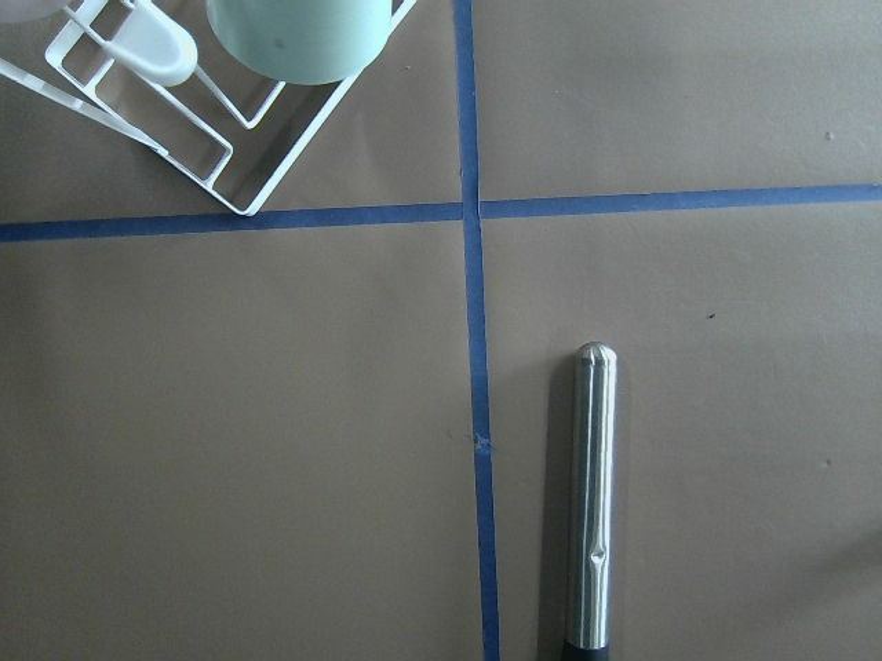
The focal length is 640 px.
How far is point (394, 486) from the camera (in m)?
0.369
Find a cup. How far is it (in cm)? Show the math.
Pixel: (305, 42)
Opposite edges: (221, 42), (385, 42)
Apparent size = 385 - 221 = 164 px
Real size ~ 6.5 cm
Distance from the camera = focal length * real size / apparent size = 640 * 6.5 / 164 = 25.4 cm
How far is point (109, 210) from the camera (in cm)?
34.7
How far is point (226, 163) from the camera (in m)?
0.346
